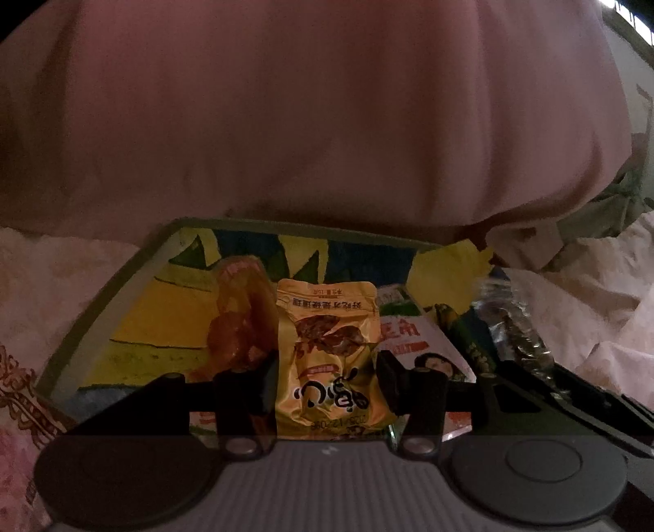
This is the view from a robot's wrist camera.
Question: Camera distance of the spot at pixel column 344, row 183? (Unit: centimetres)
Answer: 35.0 centimetres

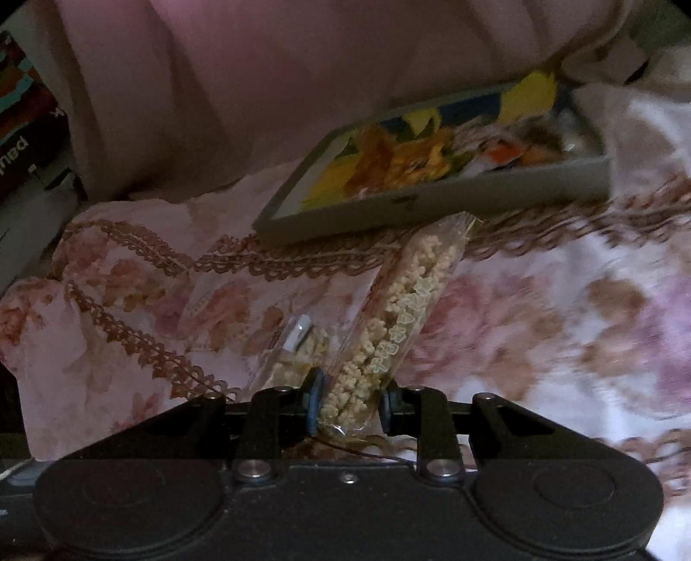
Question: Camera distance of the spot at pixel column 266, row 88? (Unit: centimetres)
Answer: 53.9 centimetres

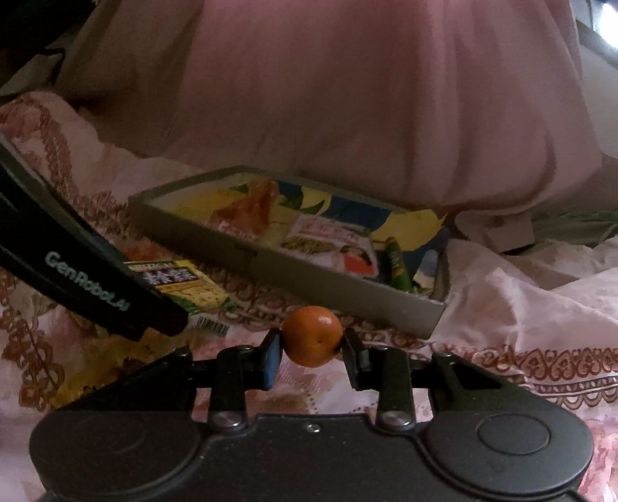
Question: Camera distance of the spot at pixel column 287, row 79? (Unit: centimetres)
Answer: 50.8 centimetres

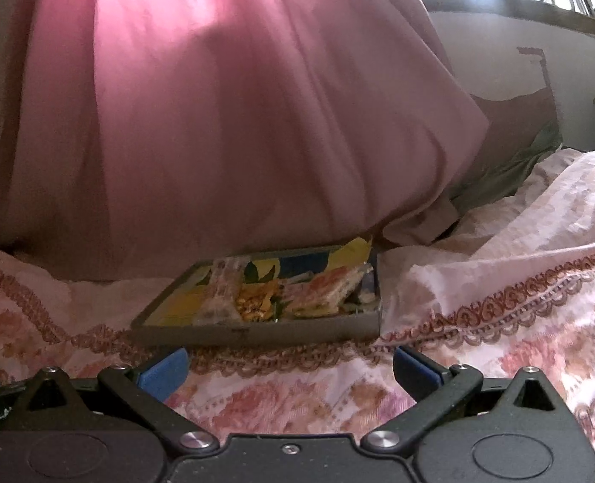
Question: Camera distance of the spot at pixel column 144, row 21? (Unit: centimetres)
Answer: 56.6 centimetres

